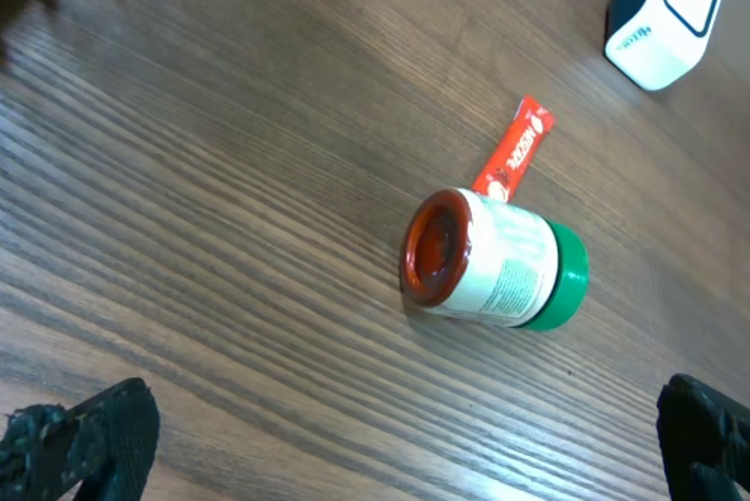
(1) Relative to my fingertips, how far to the side is the orange-and-white packet?
A: left by 6.2 cm
B: right by 6.2 cm
Solution: B
